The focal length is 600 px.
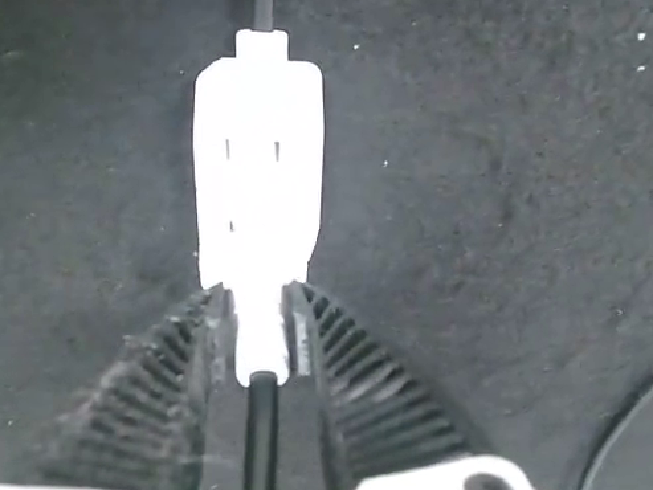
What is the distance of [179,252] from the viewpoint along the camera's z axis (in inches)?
6.72

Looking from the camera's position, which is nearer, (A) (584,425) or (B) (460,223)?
(B) (460,223)

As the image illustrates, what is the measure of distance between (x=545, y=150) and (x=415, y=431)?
0.113 meters

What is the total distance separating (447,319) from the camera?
0.643 feet

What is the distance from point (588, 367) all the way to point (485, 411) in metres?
0.038

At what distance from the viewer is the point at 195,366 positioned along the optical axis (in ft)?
0.326

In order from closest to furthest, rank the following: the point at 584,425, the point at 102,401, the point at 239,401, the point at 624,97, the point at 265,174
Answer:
the point at 102,401
the point at 265,174
the point at 624,97
the point at 239,401
the point at 584,425

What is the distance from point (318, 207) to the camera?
0.557 feet

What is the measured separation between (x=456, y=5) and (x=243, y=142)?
0.066 meters

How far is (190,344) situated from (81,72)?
0.082m

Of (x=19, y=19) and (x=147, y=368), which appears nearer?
(x=147, y=368)

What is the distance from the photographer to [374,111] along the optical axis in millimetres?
161

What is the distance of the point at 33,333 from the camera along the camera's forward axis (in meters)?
0.175

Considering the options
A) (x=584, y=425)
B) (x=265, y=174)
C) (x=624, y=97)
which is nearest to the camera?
(x=265, y=174)

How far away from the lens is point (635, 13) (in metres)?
0.160

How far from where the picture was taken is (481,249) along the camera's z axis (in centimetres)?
18.6

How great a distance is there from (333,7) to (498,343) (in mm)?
121

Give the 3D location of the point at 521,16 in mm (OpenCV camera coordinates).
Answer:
(50, -59, 156)

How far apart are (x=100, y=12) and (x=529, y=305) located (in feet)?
0.500

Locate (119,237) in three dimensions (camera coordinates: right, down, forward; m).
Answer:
(-0.058, -0.002, 0.166)

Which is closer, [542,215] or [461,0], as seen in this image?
[461,0]

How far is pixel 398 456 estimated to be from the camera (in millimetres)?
84

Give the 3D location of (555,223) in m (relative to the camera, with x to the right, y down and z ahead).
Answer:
(0.069, -0.007, 0.186)
